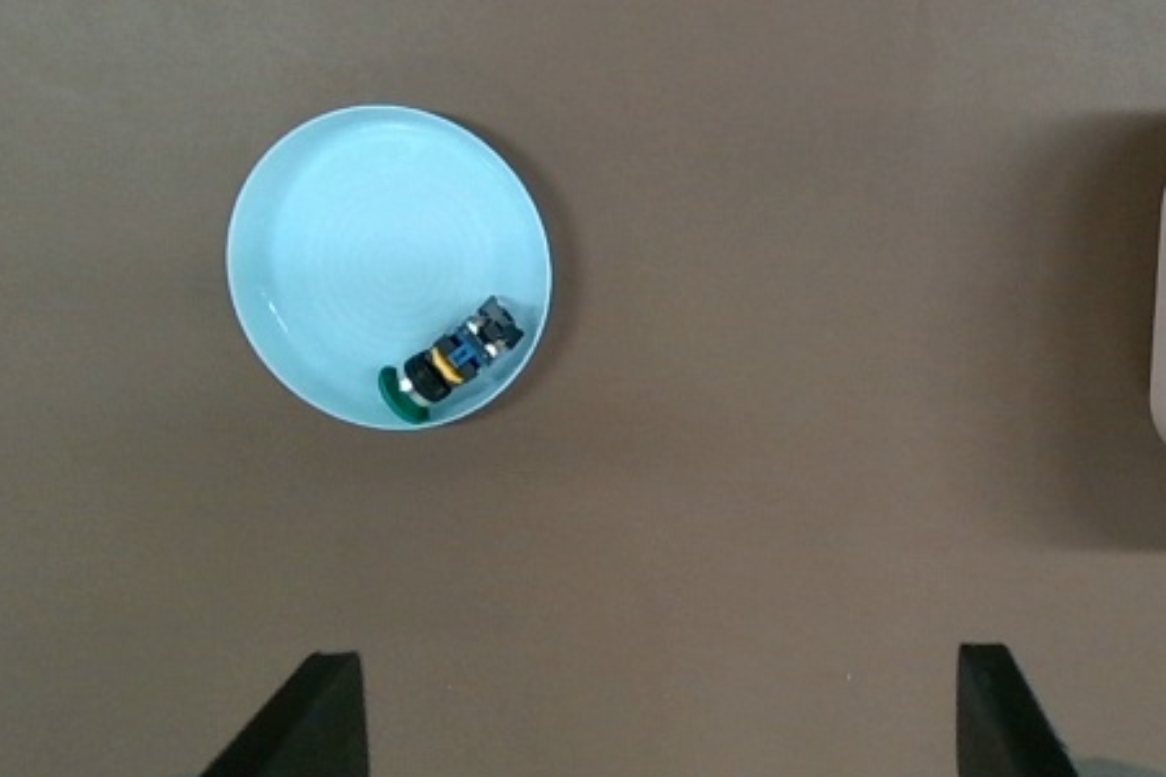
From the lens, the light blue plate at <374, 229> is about 578 mm away.
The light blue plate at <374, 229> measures 185 mm across.
